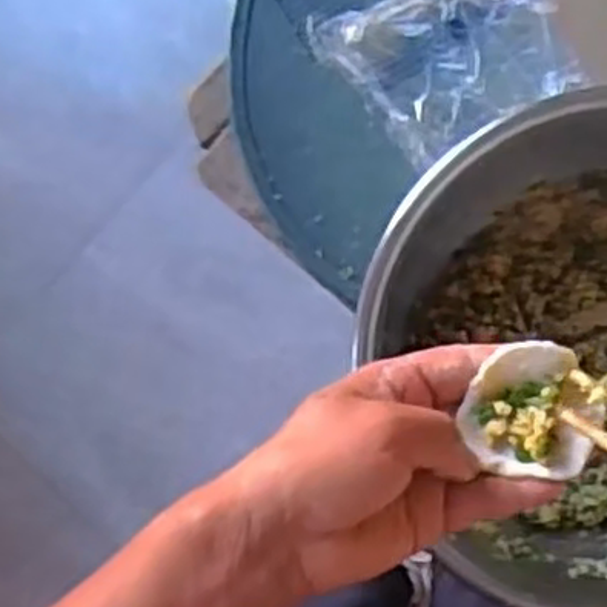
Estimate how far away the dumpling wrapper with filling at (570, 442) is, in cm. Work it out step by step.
Edges: (524, 341), (524, 478)
True span ≈ 5.6 cm
Span in the image = 478 − 341 = 137 px
Focal length ≈ 1060 px
Distance from the camera = focal length × true span / span in the image = 1060 × 5.6 / 137 = 43.3 cm
